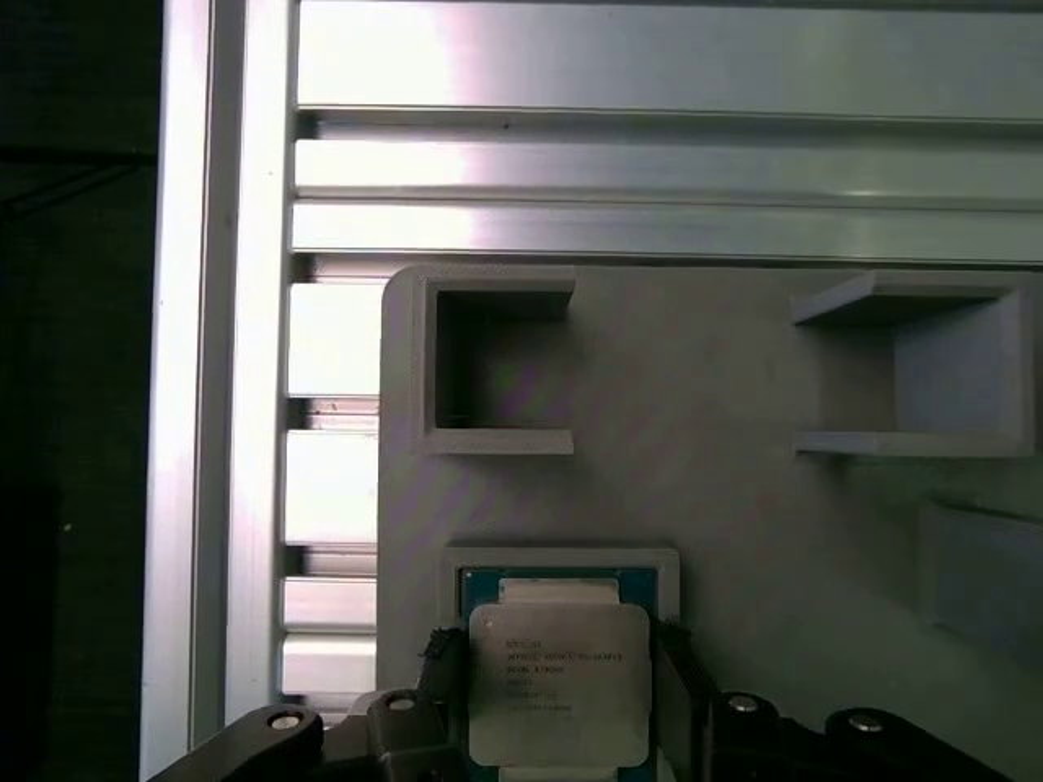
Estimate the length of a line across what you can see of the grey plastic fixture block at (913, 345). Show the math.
Actual size ≈ 3.7 cm
Edge pixels: (913, 274), (913, 455)
Apparent size = 455 − 274 = 181 px
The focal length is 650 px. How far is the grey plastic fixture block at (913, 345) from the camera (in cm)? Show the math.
Distance = focal length × actual size / apparent size = 650 × 3.7 / 181 = 13.3 cm
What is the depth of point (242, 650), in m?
0.174
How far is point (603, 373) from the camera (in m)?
0.169
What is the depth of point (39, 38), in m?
1.038
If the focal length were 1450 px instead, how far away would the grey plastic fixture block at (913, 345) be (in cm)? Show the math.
Distance = focal length × actual size / apparent size = 1450 × 3.7 / 181 = 29.6 cm
